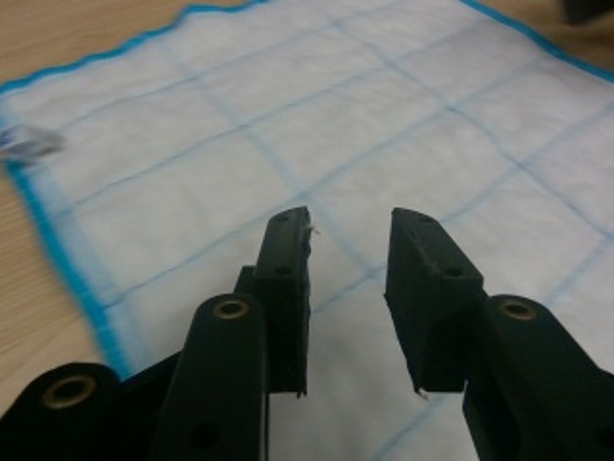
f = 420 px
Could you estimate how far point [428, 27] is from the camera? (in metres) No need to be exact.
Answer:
around 0.25 m
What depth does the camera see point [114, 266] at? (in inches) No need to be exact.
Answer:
around 6 in
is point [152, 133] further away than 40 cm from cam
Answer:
no
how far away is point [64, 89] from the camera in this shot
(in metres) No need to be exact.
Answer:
around 0.21 m
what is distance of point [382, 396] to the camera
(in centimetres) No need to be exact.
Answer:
around 13 cm
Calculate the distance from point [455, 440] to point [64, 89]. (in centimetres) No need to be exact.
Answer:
around 23 cm
